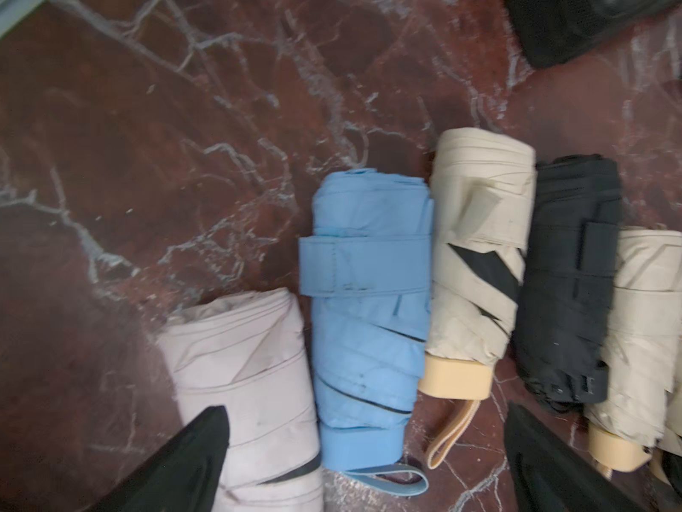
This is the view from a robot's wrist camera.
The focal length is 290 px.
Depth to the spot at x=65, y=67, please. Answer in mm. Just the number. 169
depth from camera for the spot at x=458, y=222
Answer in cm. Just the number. 16.6
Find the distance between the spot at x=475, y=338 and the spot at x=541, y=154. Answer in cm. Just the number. 15.1
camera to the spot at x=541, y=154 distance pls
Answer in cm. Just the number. 21.6
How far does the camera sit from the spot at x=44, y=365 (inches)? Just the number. 6.6
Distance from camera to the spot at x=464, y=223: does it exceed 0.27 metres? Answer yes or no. no
